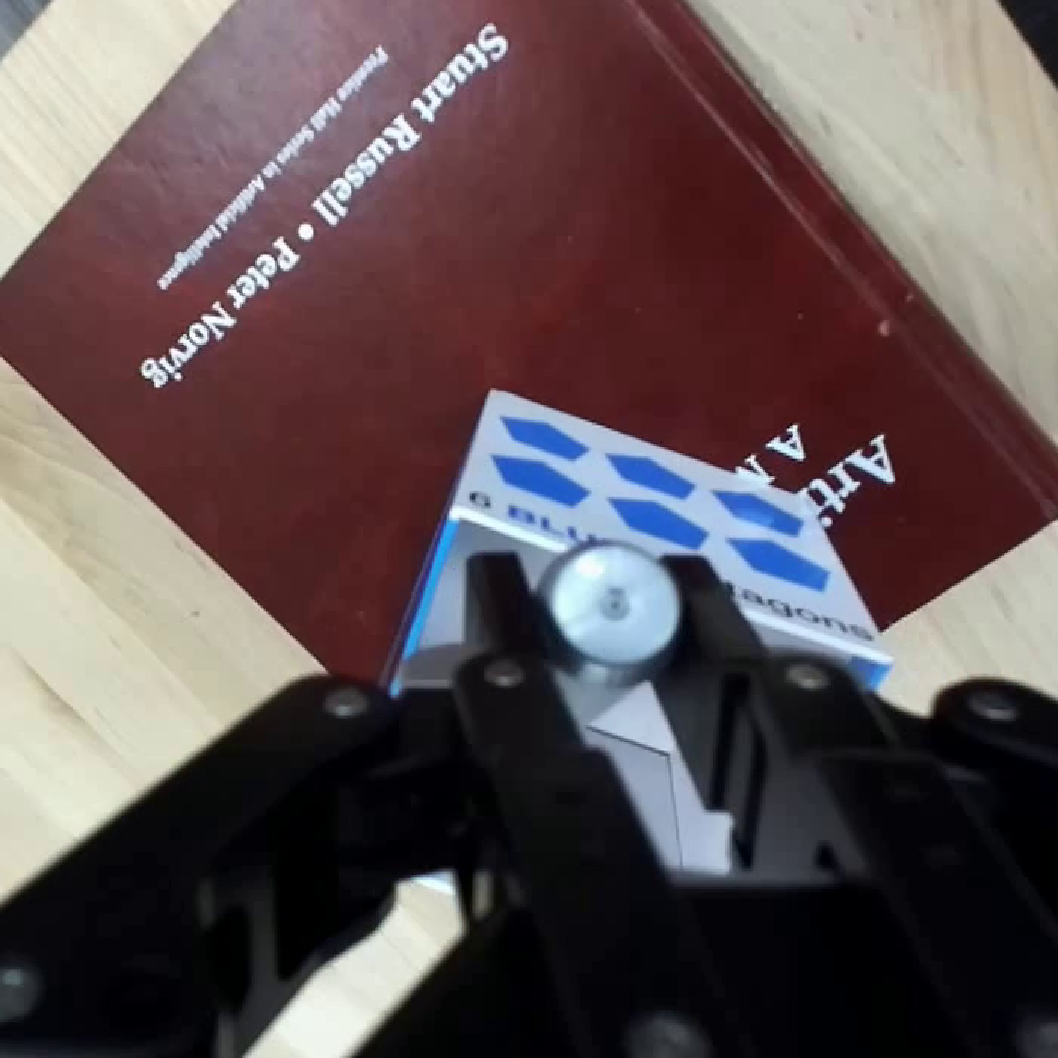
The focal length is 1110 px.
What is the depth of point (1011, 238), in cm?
30.3
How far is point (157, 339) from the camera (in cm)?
31.1
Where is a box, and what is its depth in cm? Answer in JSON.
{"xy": [564, 481], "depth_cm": 25.4}
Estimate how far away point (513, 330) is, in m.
0.29
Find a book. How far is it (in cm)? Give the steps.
Position in the image: (457, 191)
Opposite edges: (291, 631), (777, 126)
Apparent size = √((777 − 291)² + (631 − 126)²) = 701 px
Actual size ≈ 19.2 cm
Depth = focal length × actual size ÷ apparent size = 1110 × 19.2 ÷ 701 = 30.4 cm
